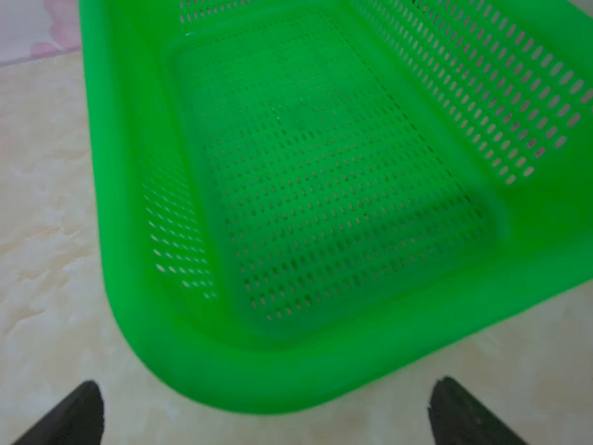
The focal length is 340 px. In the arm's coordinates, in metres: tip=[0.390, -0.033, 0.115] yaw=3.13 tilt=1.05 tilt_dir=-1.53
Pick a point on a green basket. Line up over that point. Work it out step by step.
Green basket: at (97, 112)
Going straight down, the gripper lands at: (264, 402)
Offset right in the picture ≈ -0.084 m
Offset up in the picture ≈ 0.124 m
Picture right, in the arm's axes = (cos(yaw), sin(yaw)) = (cos(3.13), sin(3.13)) = (-1.000, 0.012)
Picture up, in the arm's axes = (-sin(yaw), cos(yaw)) = (-0.012, -1.000)
Move = offset right · picture right + offset up · picture up = -0.084 · (-1.000, 0.012) + 0.124 · (-0.012, -1.000) = (0.083, -0.125) m
New position = tip + move = (0.390, -0.033) + (0.083, -0.125) = (0.473, -0.158) m
Distance to move = √(0.083² + (-0.125)²) = 0.150 m
Lined up before moving (within 0.02 m)? 0.150 ≥ 0.02, so no
